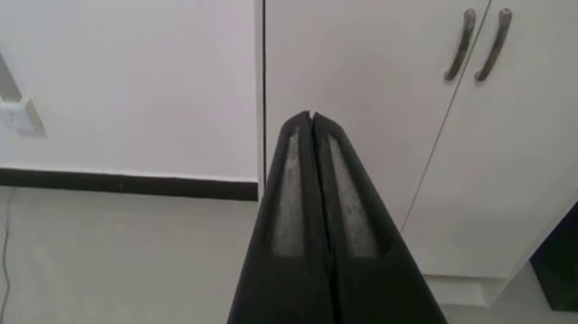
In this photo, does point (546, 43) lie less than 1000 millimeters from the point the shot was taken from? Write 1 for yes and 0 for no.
1
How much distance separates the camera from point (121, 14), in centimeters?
69.2
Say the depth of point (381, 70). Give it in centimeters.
46.7
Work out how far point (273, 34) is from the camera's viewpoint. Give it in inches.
17.0
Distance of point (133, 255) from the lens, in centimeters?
92.3
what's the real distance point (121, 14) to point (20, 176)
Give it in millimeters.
553
